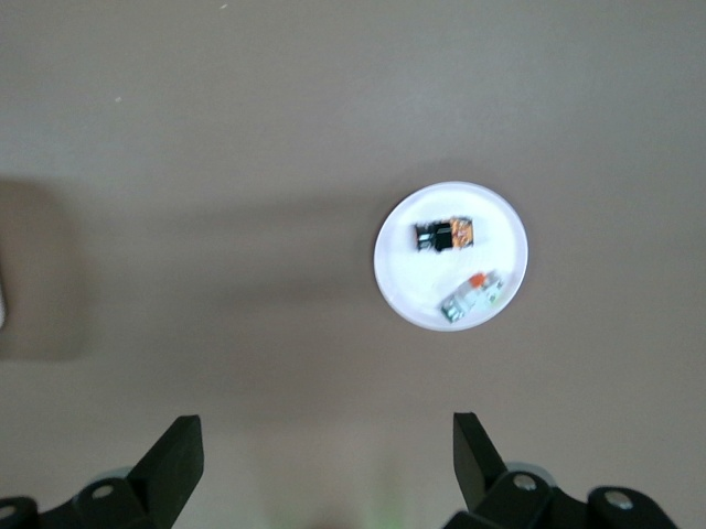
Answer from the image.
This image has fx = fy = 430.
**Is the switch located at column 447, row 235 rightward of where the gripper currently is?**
yep

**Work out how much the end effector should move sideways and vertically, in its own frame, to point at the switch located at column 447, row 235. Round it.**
right by 12 centimeters and up by 6 centimeters

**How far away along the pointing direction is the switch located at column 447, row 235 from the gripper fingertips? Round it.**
35 centimeters

